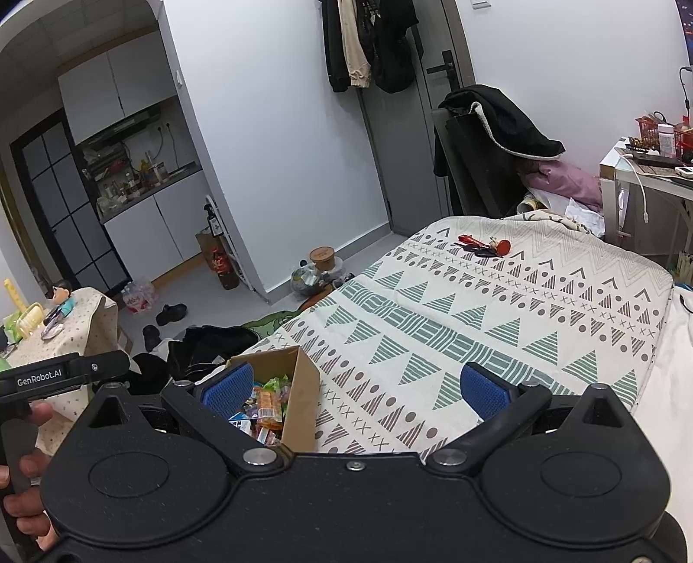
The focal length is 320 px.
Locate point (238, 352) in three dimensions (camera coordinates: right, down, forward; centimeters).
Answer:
(-47.1, 26.9, 122.7)

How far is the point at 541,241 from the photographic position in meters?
0.72

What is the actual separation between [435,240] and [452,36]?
94.1cm

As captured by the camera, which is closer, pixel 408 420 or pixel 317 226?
pixel 408 420

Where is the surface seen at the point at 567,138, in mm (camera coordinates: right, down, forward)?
(780, -540, 912)

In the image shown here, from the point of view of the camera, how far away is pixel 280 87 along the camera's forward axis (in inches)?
53.89

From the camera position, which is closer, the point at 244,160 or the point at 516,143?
the point at 516,143

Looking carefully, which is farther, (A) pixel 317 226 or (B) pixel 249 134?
(A) pixel 317 226

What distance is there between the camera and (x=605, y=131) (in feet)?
2.51

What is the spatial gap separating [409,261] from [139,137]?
282.1cm

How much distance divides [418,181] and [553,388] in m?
1.47

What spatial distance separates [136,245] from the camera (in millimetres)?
2164

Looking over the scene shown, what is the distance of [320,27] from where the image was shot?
4.363ft

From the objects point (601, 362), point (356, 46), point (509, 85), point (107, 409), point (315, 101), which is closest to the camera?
point (107, 409)

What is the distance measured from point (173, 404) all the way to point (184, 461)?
2.6 centimetres

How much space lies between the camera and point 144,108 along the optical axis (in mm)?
1899

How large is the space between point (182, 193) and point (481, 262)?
7.854 feet

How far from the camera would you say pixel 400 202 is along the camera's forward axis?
6.235 feet

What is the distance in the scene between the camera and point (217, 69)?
1151 mm

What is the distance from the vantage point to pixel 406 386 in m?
0.52

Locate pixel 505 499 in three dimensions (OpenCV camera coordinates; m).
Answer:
(0.025, 0.036, 0.041)

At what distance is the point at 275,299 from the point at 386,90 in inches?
48.61

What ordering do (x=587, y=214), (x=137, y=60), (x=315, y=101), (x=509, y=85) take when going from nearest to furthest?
(x=587, y=214) < (x=509, y=85) < (x=315, y=101) < (x=137, y=60)
